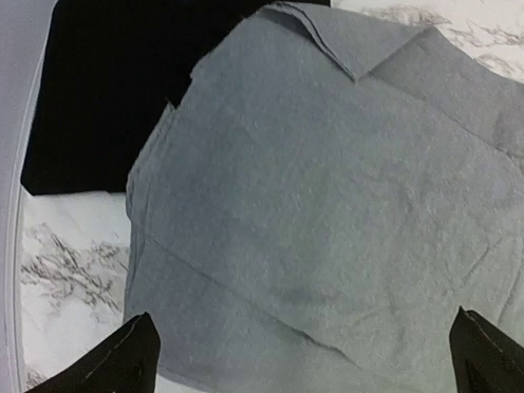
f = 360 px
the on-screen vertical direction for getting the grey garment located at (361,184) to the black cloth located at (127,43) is up
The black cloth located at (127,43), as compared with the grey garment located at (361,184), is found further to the left in the image.
